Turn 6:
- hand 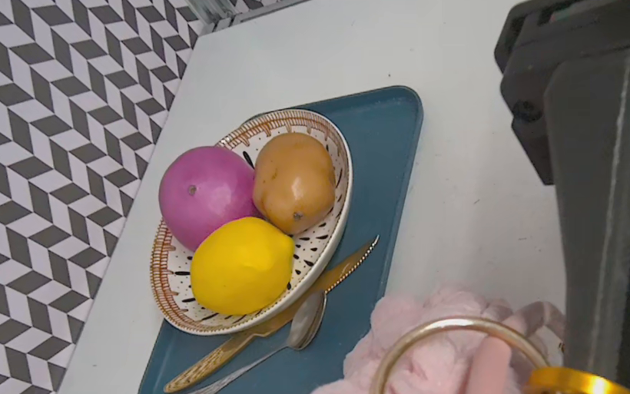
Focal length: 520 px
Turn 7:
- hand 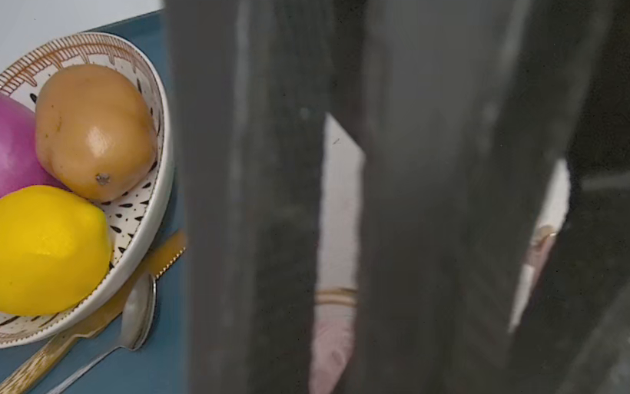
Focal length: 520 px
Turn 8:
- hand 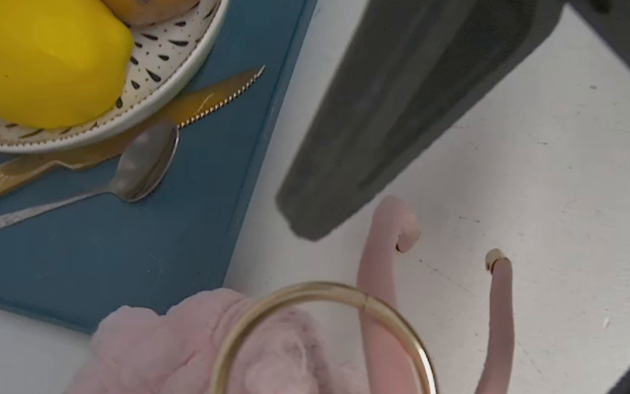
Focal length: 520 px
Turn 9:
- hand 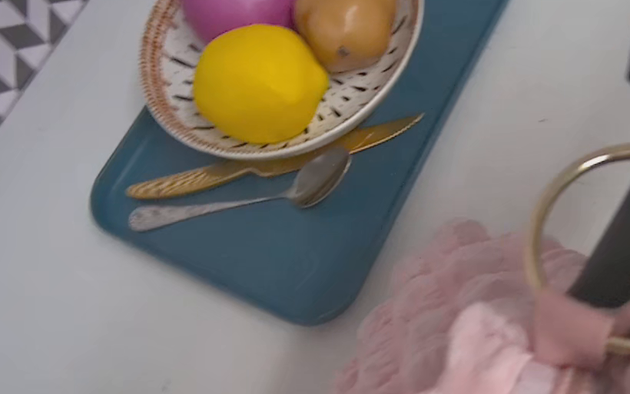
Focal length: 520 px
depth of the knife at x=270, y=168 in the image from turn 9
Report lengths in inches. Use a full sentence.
The range from the camera to the knife at x=270, y=168 in the image from turn 9 is 14.3 in.
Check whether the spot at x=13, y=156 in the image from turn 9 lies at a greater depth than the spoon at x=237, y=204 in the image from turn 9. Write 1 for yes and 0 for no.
1
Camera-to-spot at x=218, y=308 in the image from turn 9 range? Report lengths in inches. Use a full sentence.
The spot at x=218, y=308 in the image from turn 9 has a depth from the camera of 13.6 in.
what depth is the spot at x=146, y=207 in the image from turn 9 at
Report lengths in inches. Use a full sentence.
Looking through the camera, the spot at x=146, y=207 in the image from turn 9 is about 15.5 in away.
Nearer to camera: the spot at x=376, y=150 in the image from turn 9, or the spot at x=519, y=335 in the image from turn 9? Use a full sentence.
Of the spot at x=376, y=150 in the image from turn 9 and the spot at x=519, y=335 in the image from turn 9, the one in front from the camera's view is the spot at x=519, y=335 in the image from turn 9.
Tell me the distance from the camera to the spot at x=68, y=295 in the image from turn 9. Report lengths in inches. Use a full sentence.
Seen from the camera, the spot at x=68, y=295 in the image from turn 9 lies at a depth of 15.3 in.
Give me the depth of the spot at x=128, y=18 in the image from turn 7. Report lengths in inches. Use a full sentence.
The spot at x=128, y=18 in the image from turn 7 is at a depth of 17.7 in.
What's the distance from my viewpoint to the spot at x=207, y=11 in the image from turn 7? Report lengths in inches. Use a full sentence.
The z-distance from the camera to the spot at x=207, y=11 in the image from turn 7 is 2.2 in.
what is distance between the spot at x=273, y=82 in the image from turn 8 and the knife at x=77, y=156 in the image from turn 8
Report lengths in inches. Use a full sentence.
From the spot at x=273, y=82 in the image from turn 8 to the knife at x=77, y=156 in the image from turn 8 it is 4.4 in.
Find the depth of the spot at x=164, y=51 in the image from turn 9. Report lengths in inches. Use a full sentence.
In camera coordinates, the spot at x=164, y=51 in the image from turn 9 has a depth of 16.1 in.
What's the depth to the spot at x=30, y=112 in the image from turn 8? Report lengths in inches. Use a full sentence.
By my estimate, the spot at x=30, y=112 in the image from turn 8 is 11.2 in from the camera.
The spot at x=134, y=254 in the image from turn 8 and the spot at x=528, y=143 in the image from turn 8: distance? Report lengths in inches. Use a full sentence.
The Euclidean distance from the spot at x=134, y=254 in the image from turn 8 to the spot at x=528, y=143 in the image from turn 8 measures 8.6 in.
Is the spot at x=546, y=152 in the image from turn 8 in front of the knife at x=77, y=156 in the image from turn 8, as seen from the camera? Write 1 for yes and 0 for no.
1
